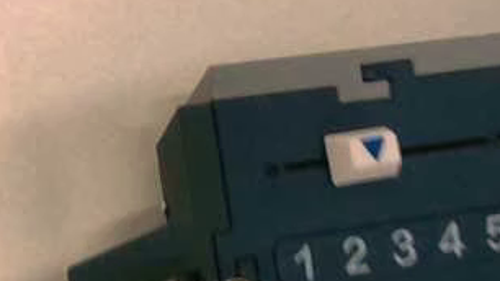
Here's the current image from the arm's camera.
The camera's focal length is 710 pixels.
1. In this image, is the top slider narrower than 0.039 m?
Yes.
